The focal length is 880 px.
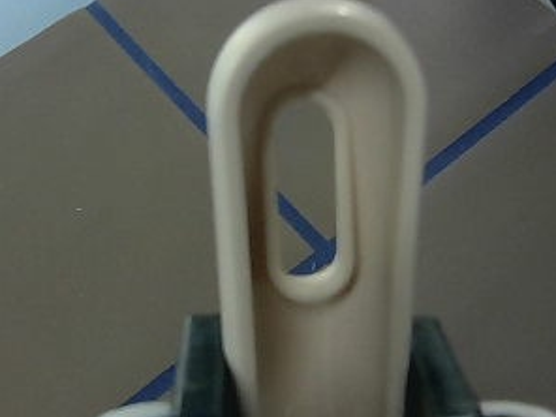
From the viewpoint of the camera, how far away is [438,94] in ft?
1.820

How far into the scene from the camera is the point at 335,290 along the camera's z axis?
14.5 centimetres

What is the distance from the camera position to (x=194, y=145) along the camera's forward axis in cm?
53.5

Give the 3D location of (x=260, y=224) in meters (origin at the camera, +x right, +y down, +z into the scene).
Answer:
(-0.003, 0.002, 0.136)

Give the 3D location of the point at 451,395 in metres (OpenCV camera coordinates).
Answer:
(0.025, 0.026, 0.128)

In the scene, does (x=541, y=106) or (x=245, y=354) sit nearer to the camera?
(x=245, y=354)

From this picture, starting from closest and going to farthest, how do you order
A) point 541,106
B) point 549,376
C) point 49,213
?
point 549,376, point 49,213, point 541,106

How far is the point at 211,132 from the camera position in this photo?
0.418 feet

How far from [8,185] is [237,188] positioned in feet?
1.385

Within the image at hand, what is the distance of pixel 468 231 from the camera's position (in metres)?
0.512

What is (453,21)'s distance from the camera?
0.580 metres

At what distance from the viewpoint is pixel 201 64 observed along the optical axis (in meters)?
0.563

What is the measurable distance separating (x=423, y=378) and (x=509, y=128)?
43.2 centimetres

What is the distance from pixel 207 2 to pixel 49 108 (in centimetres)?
12.9

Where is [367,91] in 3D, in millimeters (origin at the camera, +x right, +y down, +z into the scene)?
(13, -17, 127)

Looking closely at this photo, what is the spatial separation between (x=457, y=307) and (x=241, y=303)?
0.371m

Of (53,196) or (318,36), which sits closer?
(318,36)

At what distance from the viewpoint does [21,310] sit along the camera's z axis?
19.16 inches

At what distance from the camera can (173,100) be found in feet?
1.806

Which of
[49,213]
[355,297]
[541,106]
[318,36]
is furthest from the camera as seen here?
[541,106]

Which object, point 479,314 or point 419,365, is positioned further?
point 479,314

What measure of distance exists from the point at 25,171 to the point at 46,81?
0.217 ft

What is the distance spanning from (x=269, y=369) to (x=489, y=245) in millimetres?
380
